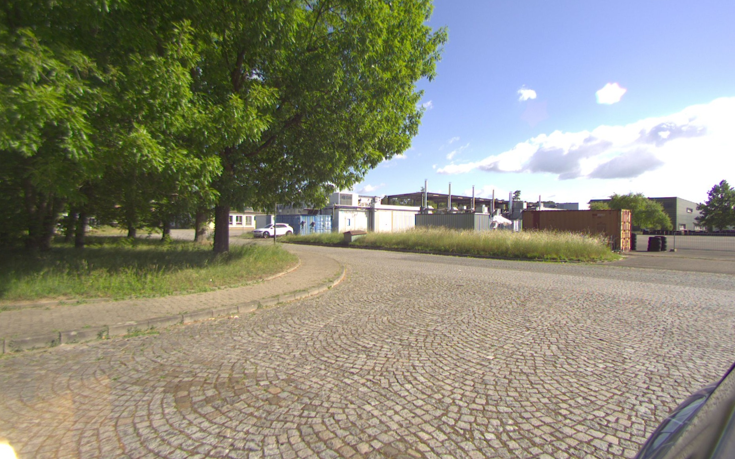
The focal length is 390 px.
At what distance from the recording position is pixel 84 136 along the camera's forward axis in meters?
5.30

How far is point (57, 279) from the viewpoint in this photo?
724cm

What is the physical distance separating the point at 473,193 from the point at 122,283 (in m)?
75.7

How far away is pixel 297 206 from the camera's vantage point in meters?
13.2

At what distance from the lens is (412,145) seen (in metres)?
13.0

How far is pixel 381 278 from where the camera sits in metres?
11.4

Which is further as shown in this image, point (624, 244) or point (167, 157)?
point (624, 244)

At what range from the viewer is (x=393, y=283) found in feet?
34.3

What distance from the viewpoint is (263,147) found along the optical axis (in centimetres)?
1256

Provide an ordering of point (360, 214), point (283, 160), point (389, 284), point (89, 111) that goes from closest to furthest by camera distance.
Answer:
point (89, 111) → point (389, 284) → point (283, 160) → point (360, 214)

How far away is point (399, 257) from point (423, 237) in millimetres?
7355

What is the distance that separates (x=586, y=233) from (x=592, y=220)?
796 mm

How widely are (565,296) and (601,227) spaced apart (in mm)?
18898

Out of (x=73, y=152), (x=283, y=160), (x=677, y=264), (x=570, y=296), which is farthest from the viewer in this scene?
(x=677, y=264)

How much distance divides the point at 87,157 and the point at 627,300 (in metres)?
9.89

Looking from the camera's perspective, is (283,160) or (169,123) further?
(283,160)

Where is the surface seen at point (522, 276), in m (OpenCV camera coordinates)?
(4.63, 1.34, 11.85)

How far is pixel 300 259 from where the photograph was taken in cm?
1580

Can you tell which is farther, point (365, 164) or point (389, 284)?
point (365, 164)

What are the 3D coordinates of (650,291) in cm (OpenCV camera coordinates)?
(656, 138, 923)

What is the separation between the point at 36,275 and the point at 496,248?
64.0 ft

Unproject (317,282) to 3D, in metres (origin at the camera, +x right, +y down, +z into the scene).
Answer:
(-1.23, 1.26, 9.63)

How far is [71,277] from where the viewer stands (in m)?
7.51
